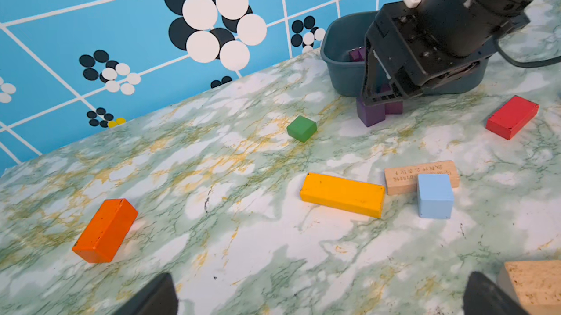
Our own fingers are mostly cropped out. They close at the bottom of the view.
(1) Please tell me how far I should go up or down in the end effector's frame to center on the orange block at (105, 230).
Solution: Down 160 mm
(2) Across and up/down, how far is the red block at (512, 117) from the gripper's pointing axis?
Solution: Right 238 mm / down 70 mm
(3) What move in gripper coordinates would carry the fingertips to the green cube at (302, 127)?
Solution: Left 15 mm / down 106 mm / forward 300 mm
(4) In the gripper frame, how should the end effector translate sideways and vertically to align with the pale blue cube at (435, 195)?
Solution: Right 117 mm / down 101 mm
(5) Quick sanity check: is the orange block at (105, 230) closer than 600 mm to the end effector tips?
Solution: Yes
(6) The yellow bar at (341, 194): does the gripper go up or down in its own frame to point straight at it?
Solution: Down
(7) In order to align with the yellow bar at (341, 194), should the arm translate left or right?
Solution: Right
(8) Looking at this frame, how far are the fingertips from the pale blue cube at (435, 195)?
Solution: Approximately 224 mm
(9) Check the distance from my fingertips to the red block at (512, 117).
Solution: Approximately 356 mm
